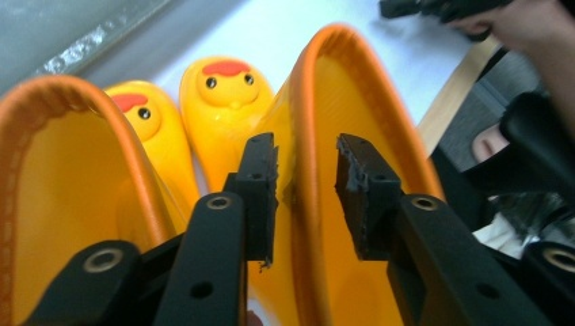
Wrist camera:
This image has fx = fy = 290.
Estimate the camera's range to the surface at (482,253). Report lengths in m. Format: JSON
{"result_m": 0.059}
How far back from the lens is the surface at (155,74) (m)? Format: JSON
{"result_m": 0.263}
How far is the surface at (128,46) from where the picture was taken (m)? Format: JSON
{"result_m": 0.261}
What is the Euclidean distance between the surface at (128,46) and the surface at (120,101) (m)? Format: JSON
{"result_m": 0.086}
